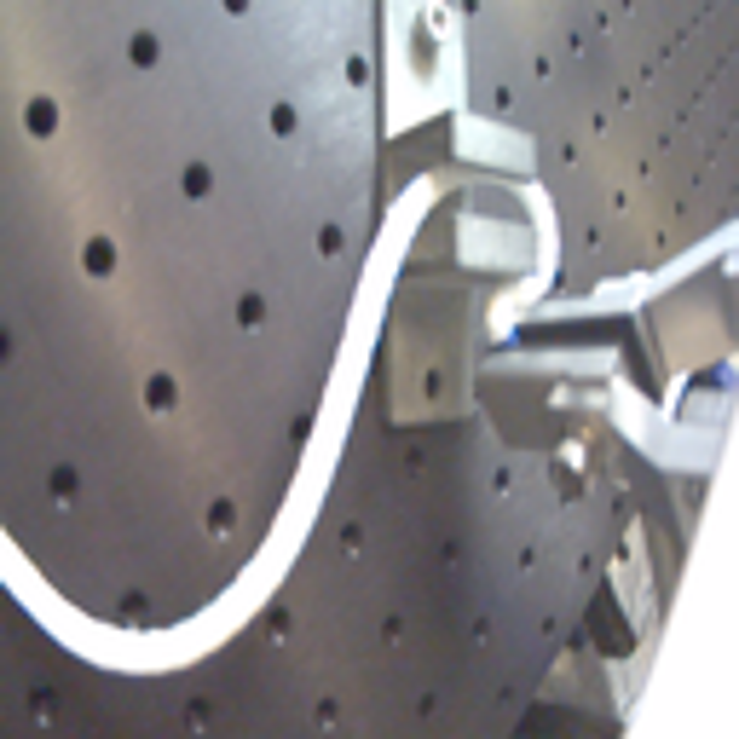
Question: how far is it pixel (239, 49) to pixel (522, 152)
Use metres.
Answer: 0.069 m.

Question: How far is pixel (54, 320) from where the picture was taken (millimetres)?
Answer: 106 mm.

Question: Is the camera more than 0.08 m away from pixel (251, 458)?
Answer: Yes.

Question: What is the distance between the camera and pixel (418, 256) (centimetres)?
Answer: 15.2 cm.

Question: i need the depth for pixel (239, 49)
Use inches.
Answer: 5.0 in.

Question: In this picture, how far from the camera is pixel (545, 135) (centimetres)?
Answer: 19.1 cm.

